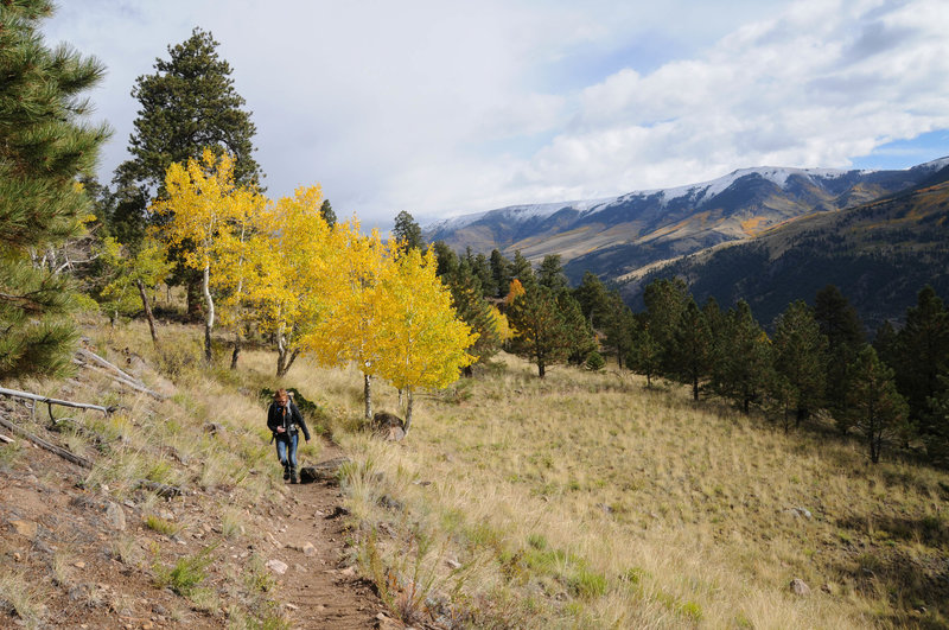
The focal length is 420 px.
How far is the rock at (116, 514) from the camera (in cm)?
452.7
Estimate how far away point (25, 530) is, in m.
3.67
